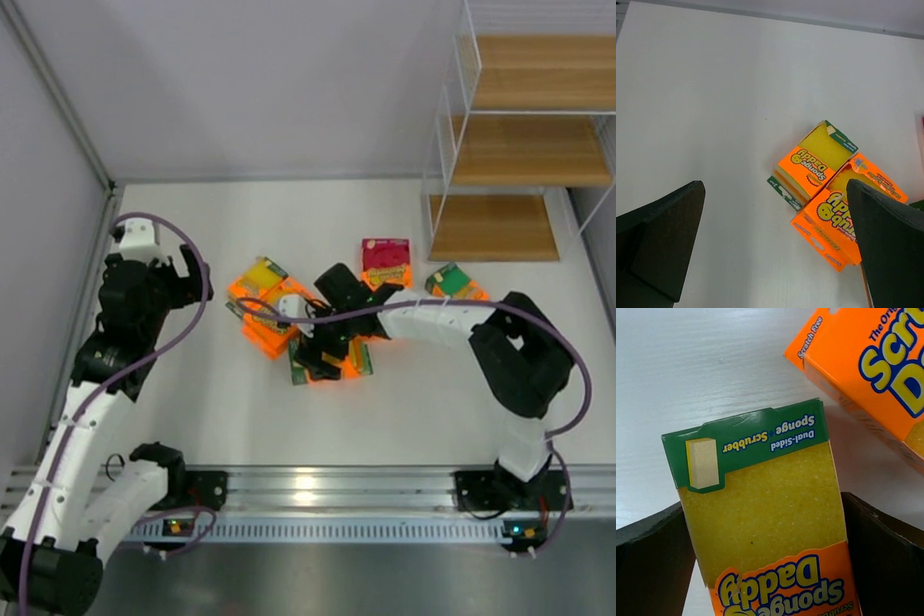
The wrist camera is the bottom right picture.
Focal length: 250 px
[request] Is the Sponge Daddy pack at (765, 520) less than 0.15 m away from where the picture was taken?
[reply] yes
[request] Is the spot at pixel (675, 528) less than 0.2 m away from where the picture was taken?
[reply] yes
[request] Is the spot at pixel (732, 414) less than 0.38 m away from where the picture was taken?
[reply] yes
[request] Is the spot at pixel (842, 373) less than 0.08 m away from where the picture was taken?
[reply] no
